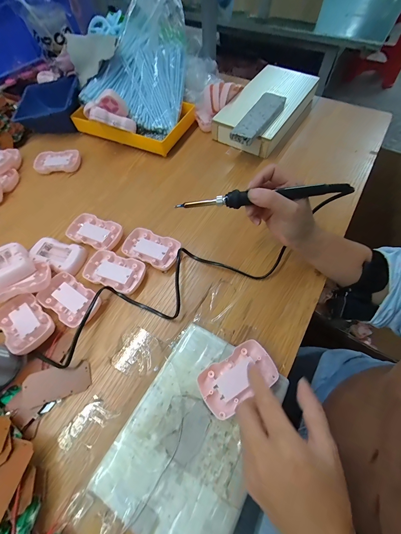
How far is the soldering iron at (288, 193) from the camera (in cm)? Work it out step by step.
Edge pixels: (180, 204), (353, 191)
Real span across the view ≈ 21.9 cm
Span in pixels = √((353 − 180)² + (204 − 191)²) = 173 px
Focal length ≈ 230 px
Depth = focal length × real span / span in pixels = 230 × 21.9 / 173 = 29.1 cm
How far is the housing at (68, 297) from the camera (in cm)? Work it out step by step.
Edge pixels: (51, 280), (93, 316)
Real span across the view ≈ 8.1 cm
Span in pixels = √((93 − 51)² + (316 − 280)²) = 55 px
Depth = focal length × real span / span in pixels = 230 × 8.1 / 55 = 33.9 cm
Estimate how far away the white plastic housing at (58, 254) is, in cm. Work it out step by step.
Edge pixels: (30, 250), (83, 263)
Real span across the view ≈ 8.9 cm
Span in pixels = √((83 − 30)² + (263 − 250)²) = 55 px
Depth = focal length × real span / span in pixels = 230 × 8.9 / 55 = 37.2 cm
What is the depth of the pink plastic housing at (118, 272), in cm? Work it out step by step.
Edge pixels: (87, 261), (142, 280)
Real span across the view ≈ 9.0 cm
Span in pixels = √((142 − 87)² + (280 − 261)²) = 58 px
Depth = focal length × real span / span in pixels = 230 × 9.0 / 58 = 35.7 cm
